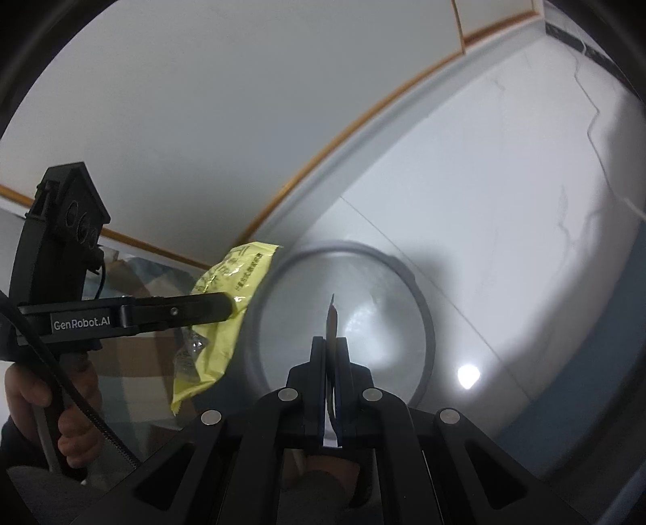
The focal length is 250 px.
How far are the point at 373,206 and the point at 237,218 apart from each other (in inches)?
10.56

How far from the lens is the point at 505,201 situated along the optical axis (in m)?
0.368

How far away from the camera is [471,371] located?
349 mm

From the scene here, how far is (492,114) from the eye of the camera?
1.300 feet

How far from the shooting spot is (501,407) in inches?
12.07

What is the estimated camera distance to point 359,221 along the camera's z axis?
495 mm

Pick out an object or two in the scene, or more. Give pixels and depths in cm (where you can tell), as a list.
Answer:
- bin [420, 307]: 20.0 cm
- thin flat brown wrapper [331, 319]
- yellow wrapper [226, 319]: 15.1 cm

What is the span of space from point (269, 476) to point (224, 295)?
0.124m

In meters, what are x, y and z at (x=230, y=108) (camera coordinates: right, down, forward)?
(-0.134, -0.230, 0.255)

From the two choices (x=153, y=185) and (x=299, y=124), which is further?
(x=299, y=124)

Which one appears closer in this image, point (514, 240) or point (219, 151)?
point (219, 151)

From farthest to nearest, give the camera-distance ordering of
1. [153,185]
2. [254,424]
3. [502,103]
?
[502,103]
[153,185]
[254,424]

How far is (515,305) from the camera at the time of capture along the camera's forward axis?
334mm

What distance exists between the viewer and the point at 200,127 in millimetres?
251

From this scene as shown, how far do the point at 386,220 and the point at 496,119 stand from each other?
38.4 cm

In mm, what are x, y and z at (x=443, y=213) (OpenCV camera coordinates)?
(212, -125, 422)

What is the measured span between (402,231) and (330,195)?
16.8cm

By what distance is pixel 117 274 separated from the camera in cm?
30.9
